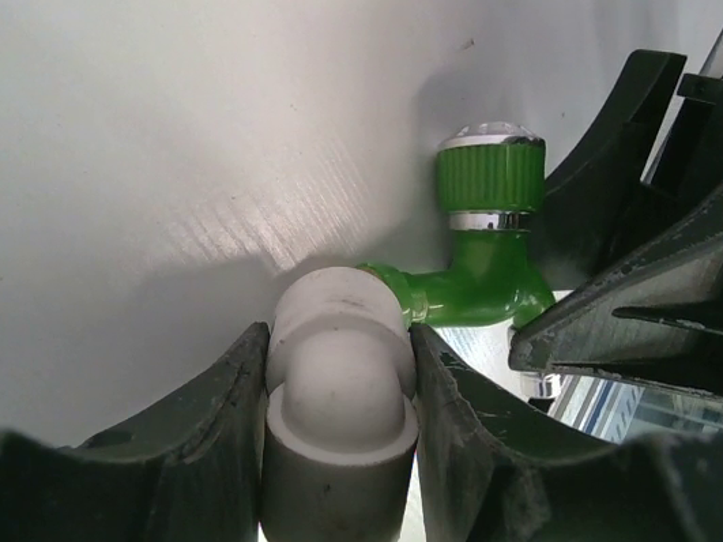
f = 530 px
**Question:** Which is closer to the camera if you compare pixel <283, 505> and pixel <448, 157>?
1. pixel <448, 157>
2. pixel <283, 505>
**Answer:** 2

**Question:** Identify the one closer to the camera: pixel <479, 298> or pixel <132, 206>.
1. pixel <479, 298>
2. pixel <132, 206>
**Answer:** 2

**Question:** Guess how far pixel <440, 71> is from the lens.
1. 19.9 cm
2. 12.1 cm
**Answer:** 1

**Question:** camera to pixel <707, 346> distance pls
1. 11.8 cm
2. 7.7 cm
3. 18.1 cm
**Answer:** 3

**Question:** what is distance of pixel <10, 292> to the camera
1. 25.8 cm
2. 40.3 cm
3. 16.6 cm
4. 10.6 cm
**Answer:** 4

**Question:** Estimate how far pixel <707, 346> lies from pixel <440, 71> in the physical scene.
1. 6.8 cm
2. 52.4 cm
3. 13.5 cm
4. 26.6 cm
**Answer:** 3

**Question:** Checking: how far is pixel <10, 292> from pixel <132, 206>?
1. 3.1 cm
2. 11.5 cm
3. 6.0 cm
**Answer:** 1

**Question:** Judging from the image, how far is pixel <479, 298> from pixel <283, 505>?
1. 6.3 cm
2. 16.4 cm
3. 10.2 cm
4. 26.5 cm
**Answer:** 3

